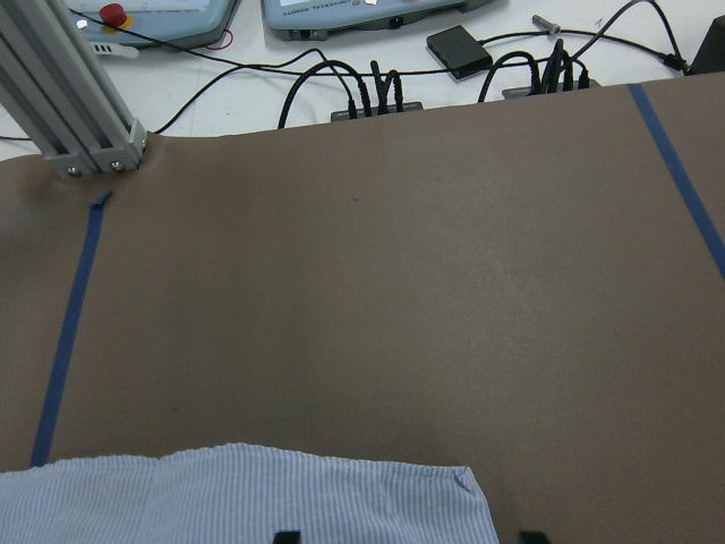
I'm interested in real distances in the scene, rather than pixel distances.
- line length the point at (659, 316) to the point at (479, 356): 0.105 metres
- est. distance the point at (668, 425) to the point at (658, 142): 0.200 metres
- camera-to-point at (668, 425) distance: 0.264 metres
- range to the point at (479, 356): 0.293 metres
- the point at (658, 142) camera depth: 0.362 metres
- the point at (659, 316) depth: 0.295 metres
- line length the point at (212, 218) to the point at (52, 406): 0.150 metres
